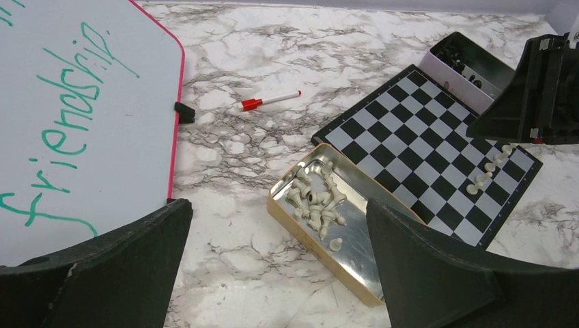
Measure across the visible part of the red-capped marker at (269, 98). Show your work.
Actual size ≈ 10.7 cm
Edge pixels: (240, 107), (300, 90)
Apparent size = sqrt((300 - 240)^2 + (107 - 90)^2) = 62 px
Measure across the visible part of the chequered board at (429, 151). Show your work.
Actual size ≈ 28.3 cm
Edge pixels: (360, 102), (512, 210)
Apparent size = sqrt((512 - 360)^2 + (210 - 102)^2) = 186 px
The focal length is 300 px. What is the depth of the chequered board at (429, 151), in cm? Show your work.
Distance = focal length * actual size / apparent size = 300 * 28.3 / 186 = 45.6 cm
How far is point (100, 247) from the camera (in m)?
0.085
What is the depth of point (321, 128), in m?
0.481
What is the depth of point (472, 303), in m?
0.064
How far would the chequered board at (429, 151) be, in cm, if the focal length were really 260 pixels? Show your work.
Distance = focal length * actual size / apparent size = 260 * 28.3 / 186 = 39.6 cm
